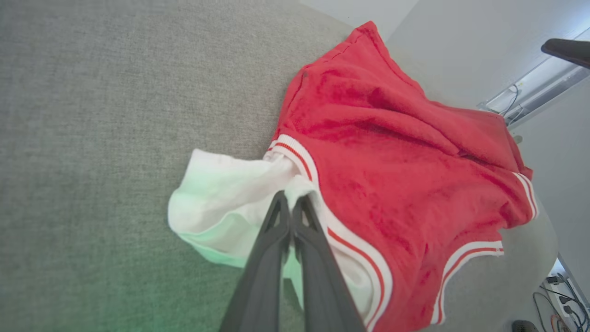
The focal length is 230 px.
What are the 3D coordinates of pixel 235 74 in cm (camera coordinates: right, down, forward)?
(-4.4, -6.2, 16.9)

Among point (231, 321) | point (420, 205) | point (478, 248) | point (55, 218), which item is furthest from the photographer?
point (478, 248)

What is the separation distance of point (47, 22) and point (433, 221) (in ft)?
0.930

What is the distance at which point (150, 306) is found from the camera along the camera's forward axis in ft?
0.306

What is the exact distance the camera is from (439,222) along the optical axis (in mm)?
166

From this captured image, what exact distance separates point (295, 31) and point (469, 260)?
0.924 ft

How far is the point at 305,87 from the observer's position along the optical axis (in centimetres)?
17.7

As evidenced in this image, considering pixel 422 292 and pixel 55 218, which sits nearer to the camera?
pixel 55 218

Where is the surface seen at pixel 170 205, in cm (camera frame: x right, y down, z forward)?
(-6.0, 2.3, 10.9)

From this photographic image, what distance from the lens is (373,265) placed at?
0.110 metres

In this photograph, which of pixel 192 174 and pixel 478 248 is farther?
pixel 478 248

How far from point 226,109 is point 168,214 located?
0.074 metres

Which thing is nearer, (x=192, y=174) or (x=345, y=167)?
(x=192, y=174)

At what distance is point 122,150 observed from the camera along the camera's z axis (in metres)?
0.112

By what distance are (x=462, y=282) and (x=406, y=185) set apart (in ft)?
0.312

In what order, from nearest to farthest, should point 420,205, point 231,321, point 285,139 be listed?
point 231,321
point 285,139
point 420,205

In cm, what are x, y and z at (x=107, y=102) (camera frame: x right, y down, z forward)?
(-10.0, -2.9, 11.8)

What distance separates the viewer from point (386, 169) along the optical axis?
18.5 centimetres

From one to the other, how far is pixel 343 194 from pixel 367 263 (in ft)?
0.166

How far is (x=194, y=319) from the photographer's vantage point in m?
0.099

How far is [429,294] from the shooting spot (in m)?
0.155

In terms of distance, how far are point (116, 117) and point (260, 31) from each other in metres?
0.151

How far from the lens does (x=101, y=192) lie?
10.1cm
